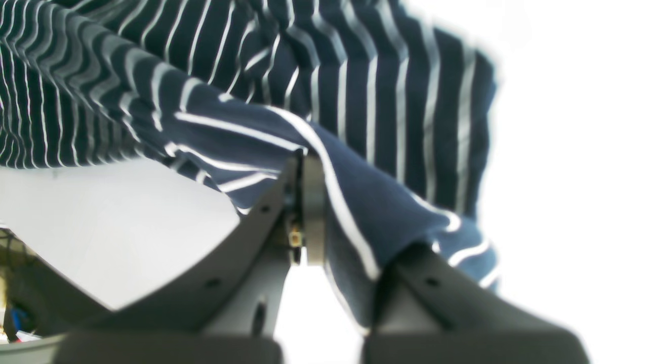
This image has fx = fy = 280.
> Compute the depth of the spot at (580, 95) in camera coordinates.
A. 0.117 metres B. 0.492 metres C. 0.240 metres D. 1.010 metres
C
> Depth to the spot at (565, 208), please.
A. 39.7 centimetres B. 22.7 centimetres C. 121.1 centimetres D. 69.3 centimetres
B
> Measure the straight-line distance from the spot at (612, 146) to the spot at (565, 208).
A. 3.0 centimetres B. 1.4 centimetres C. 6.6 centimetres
C
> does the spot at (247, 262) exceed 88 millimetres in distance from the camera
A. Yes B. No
B
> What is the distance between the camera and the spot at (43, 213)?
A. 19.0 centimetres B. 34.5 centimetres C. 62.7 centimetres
B
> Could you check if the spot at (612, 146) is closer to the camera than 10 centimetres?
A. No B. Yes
A
